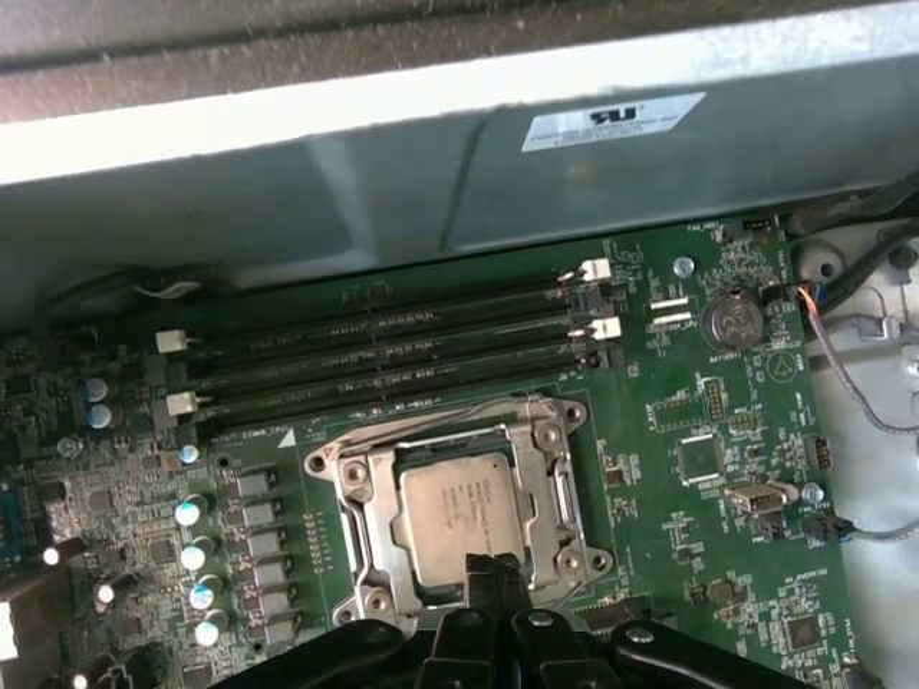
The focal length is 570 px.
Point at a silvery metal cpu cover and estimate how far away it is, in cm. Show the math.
Pixel: (553, 495)
Endpoints: (345, 533), (576, 493)
Apparent span = sqrt((576 - 345)**2 + (533 - 493)**2) = 234 px
Physical span ~ 8.2 cm
Distance from the camera = focal length * physical span / apparent span = 570 * 8.2 / 234 = 20.0 cm
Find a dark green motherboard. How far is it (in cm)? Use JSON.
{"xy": [689, 416], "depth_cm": 21.4}
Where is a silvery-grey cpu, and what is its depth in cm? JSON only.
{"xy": [457, 518], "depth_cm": 19.7}
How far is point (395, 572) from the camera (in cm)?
19.6
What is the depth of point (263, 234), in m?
0.150
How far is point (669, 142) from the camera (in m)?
0.119
